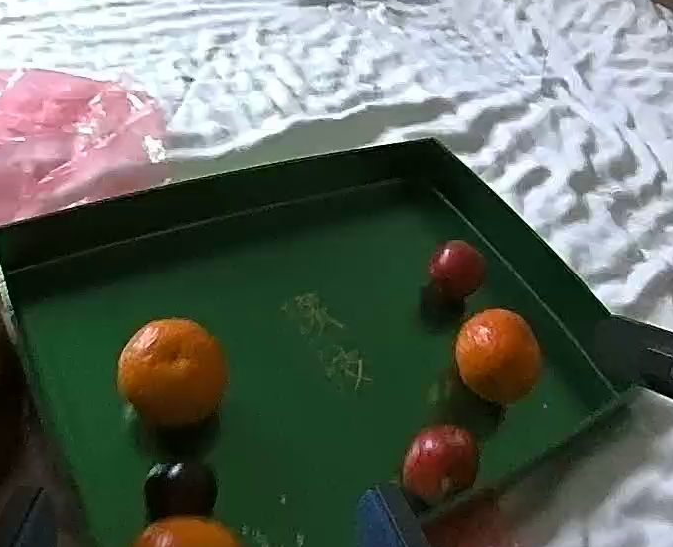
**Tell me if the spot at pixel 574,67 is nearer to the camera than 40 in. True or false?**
True

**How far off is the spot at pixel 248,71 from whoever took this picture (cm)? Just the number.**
50.5

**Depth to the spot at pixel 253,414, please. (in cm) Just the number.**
26.5

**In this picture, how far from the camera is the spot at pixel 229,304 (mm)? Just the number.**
309

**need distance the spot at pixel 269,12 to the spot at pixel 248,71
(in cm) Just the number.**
15.2

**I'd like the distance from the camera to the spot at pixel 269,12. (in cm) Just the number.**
61.4

